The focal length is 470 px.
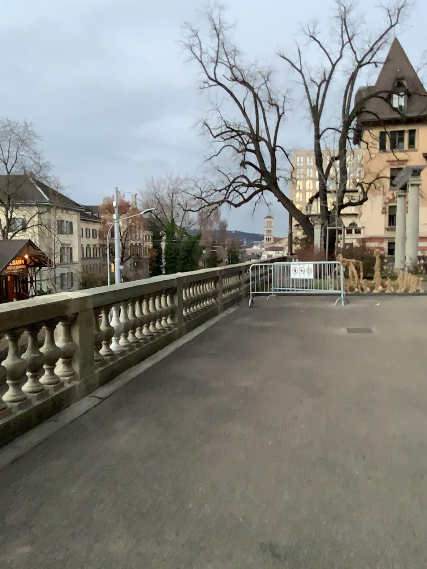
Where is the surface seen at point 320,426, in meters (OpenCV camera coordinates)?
(0.89, 1.23, 3.88)

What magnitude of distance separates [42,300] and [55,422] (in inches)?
42.5

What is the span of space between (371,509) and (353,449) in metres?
0.80

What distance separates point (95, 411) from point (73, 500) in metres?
1.57

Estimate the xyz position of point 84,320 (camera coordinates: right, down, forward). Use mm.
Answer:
(-1322, 432, 4859)

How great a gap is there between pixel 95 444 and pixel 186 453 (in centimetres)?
75

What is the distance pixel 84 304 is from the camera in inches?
190

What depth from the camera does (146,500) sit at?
2.86 metres

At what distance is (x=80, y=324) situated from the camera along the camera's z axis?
4.83 metres

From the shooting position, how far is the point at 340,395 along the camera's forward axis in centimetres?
462

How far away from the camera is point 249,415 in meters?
4.22

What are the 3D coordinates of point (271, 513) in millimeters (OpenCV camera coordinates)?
(333, 1335, 2670)

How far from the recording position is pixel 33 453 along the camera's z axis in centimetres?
353

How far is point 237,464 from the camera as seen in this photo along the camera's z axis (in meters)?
3.28

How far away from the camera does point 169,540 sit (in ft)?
8.09

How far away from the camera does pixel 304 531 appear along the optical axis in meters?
2.49
